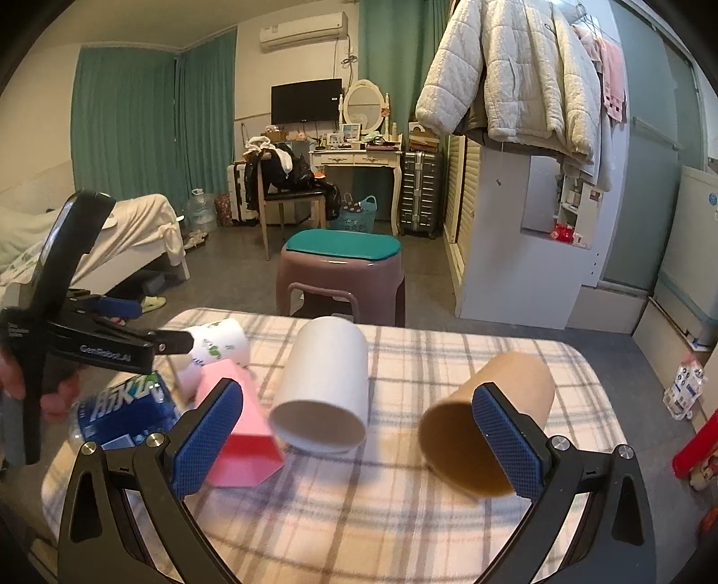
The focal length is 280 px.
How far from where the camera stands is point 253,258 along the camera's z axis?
6.076 feet

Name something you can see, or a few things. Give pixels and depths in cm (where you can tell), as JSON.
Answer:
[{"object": "bed", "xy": [112, 234]}, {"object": "wardrobe", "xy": [539, 225]}, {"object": "plain white cup", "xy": [326, 382], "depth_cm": 17.6}, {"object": "leaf cup", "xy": [216, 351], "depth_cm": 22.7}, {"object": "brown cup", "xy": [519, 388], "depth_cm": 14.8}]

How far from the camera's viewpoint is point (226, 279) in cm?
158.1

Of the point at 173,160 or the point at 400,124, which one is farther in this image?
the point at 173,160

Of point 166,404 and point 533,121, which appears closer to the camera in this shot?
point 166,404

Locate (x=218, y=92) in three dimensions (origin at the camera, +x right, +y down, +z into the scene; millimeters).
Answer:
(-1661, -2471, 2251)

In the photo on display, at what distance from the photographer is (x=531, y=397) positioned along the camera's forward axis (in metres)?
0.144

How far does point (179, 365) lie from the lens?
19.8 centimetres

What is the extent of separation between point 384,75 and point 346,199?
4.429 feet

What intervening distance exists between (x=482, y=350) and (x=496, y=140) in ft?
2.426

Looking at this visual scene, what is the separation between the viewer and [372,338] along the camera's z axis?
319 mm

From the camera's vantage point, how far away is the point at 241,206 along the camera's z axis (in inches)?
97.62

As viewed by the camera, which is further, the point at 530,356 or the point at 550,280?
the point at 550,280

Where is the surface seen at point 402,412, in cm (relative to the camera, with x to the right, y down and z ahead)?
(3.9, 9.8, 23.1)

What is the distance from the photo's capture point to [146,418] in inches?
5.86

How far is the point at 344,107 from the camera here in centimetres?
207.5

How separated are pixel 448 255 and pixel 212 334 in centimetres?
180.8

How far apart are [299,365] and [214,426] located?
11.5 cm
